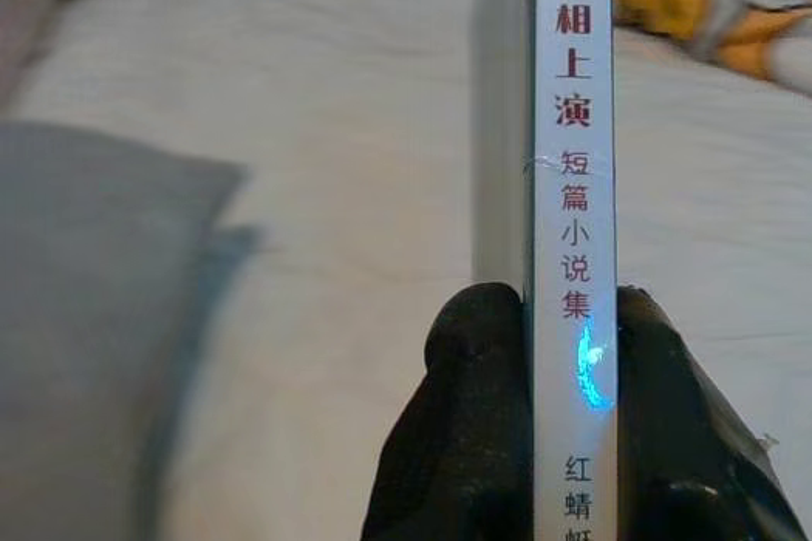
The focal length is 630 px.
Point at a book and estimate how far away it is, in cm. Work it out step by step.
Pixel: (576, 129)
Opposite edges: (532, 266), (616, 265)
Size in pixels = √((616 − 532)² + (266 − 265)²) = 84 px
Physical size ≈ 1.0 cm
Distance from the camera = focal length × physical size ÷ size in pixels = 630 × 1.0 ÷ 84 = 7.5 cm
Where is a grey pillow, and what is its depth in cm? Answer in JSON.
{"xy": [95, 357], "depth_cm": 25.5}
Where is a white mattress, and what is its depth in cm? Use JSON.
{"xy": [339, 173], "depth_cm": 54.2}
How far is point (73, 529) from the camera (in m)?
0.212
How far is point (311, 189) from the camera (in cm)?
52.2
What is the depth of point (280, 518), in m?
0.296
